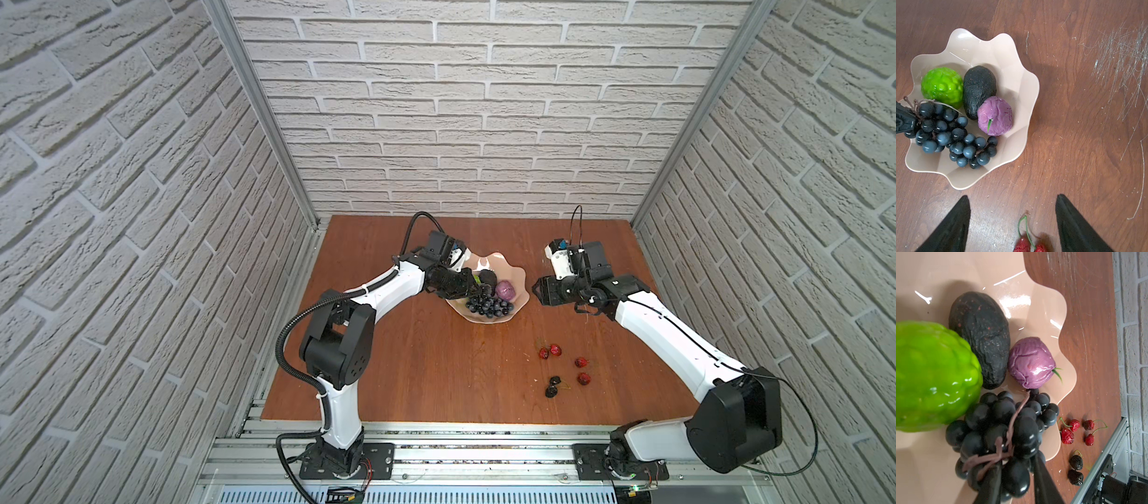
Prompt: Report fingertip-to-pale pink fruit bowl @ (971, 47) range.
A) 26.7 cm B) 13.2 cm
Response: A)

